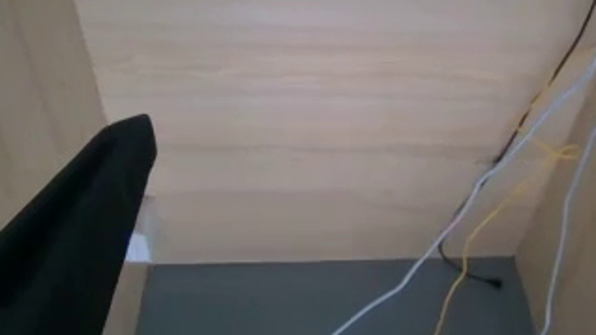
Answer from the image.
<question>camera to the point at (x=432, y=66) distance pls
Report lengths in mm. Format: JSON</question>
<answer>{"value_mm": 843}</answer>
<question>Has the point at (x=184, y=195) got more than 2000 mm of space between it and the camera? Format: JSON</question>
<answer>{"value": false}</answer>
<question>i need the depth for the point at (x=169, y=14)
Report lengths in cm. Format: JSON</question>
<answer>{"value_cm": 76.7}</answer>
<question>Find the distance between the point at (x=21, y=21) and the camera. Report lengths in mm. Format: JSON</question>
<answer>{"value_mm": 613}</answer>
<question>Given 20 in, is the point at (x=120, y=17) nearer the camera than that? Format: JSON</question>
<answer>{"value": false}</answer>
